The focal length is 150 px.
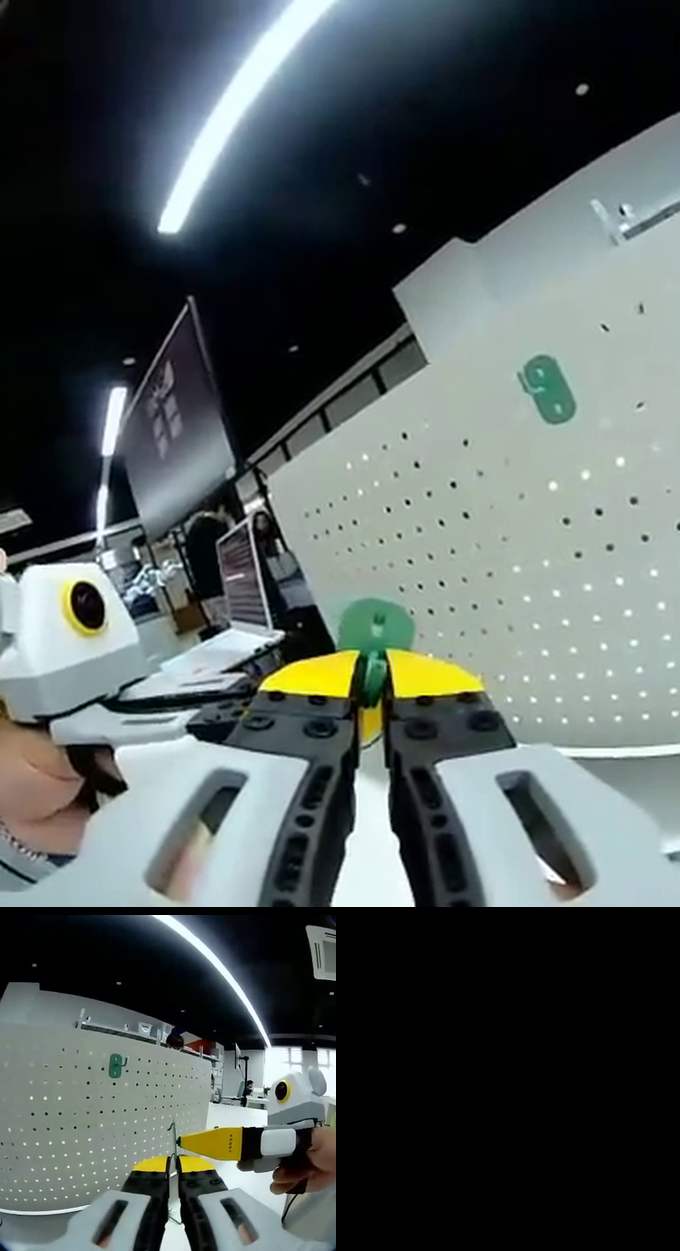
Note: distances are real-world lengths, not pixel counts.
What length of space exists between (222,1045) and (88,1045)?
544.5 centimetres

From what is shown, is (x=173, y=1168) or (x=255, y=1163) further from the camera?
(x=173, y=1168)

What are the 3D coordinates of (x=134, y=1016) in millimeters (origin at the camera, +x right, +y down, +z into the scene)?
(-741, -1484, 2998)

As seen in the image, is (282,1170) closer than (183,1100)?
Yes

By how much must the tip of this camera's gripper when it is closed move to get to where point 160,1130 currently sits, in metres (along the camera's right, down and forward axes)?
(-0.020, 0.064, 0.227)

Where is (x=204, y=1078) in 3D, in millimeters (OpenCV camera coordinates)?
(118, -15, 476)

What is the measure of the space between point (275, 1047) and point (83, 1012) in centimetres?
593.7

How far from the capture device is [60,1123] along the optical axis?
191 mm

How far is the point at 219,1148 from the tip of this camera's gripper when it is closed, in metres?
0.046

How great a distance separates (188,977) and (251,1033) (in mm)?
3052

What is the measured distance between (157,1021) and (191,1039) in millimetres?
1370

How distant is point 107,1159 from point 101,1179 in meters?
0.052

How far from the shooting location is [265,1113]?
1.409 metres

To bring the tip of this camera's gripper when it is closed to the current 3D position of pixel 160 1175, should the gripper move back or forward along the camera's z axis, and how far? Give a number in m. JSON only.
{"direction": "back", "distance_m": 0.048}

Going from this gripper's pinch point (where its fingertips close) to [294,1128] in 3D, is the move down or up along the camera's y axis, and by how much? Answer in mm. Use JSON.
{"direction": "up", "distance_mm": 17}

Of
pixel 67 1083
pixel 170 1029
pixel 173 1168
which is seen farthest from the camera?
pixel 170 1029

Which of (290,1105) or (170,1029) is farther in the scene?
(170,1029)

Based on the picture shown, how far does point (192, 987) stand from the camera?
91.01 inches

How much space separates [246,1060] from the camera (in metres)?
1.981

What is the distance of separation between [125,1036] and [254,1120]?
7.752ft

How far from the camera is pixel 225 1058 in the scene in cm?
511.0

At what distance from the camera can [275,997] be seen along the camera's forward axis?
2.088 m

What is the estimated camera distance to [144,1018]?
3.180m

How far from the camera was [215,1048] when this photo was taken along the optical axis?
462.7 cm

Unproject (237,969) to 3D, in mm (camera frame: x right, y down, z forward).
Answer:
(1118, -1867, 1678)

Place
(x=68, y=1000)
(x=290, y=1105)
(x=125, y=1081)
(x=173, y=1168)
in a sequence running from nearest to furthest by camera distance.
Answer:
(x=290, y=1105) → (x=125, y=1081) → (x=173, y=1168) → (x=68, y=1000)

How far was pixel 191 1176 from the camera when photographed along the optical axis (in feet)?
0.231
